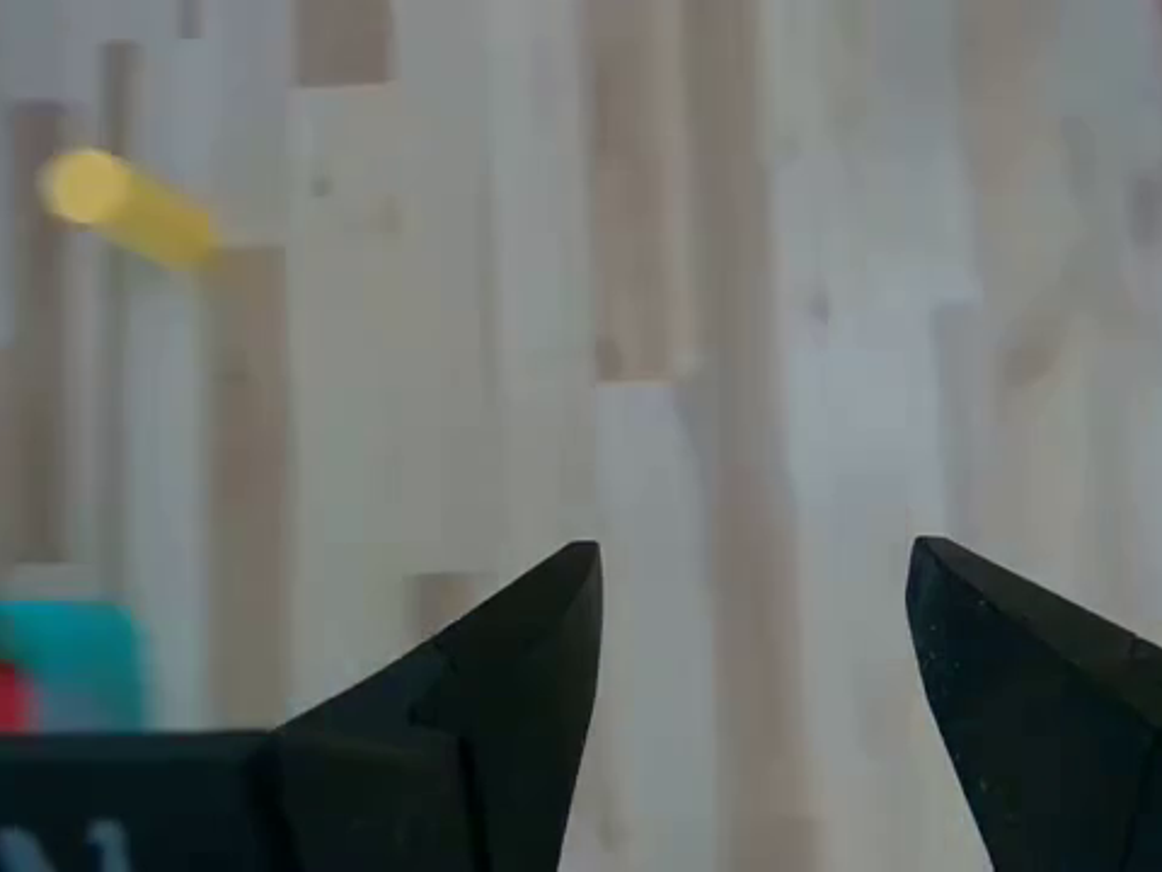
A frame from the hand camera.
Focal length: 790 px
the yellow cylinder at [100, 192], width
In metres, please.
about 0.029 m
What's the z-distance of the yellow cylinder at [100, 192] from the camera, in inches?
about 11.6 in
